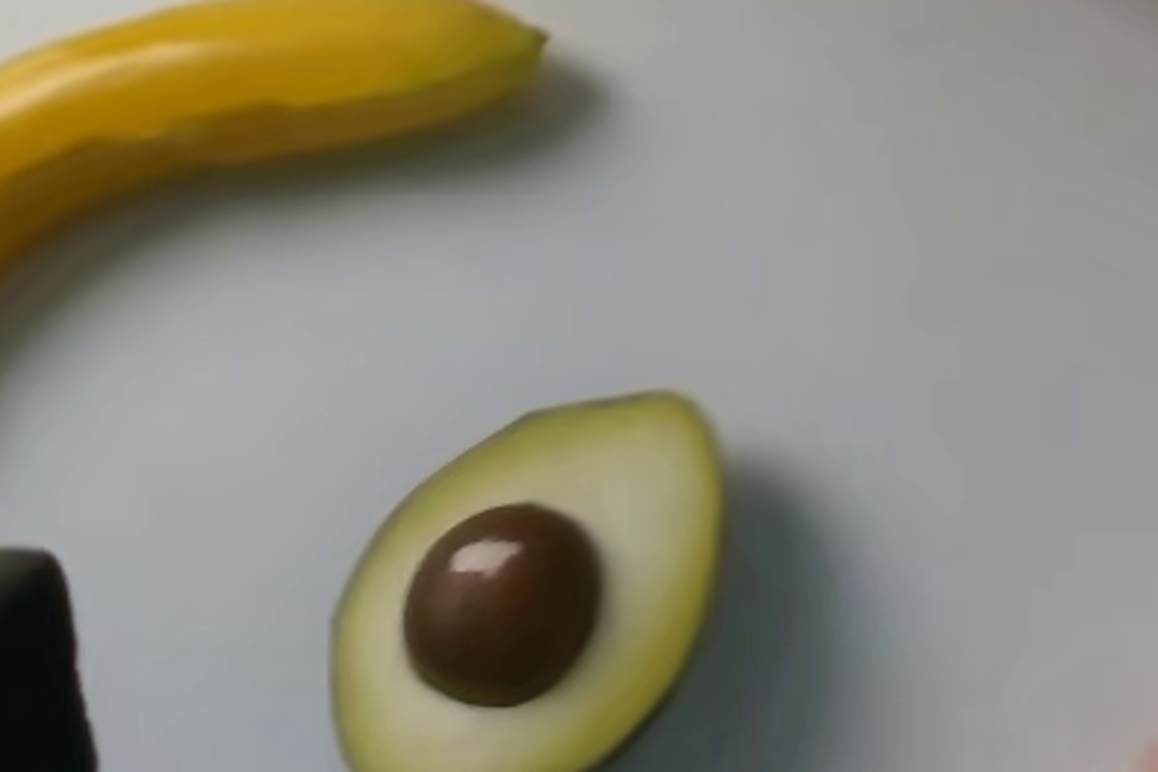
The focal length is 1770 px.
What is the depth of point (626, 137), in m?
0.39
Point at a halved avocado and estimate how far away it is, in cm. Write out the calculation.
Position in the image: (534, 605)
Edges: (421, 486), (650, 715)
Size in pixels = √((650 − 421)² + (715 − 486)²) = 324 px
Actual size ≈ 6.4 cm
Distance from the camera = focal length × actual size ÷ size in pixels = 1770 × 6.4 ÷ 324 = 35.0 cm
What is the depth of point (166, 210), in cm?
39.5
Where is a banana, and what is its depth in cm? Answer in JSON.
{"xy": [119, 134], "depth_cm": 35.7}
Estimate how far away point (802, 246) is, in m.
0.38
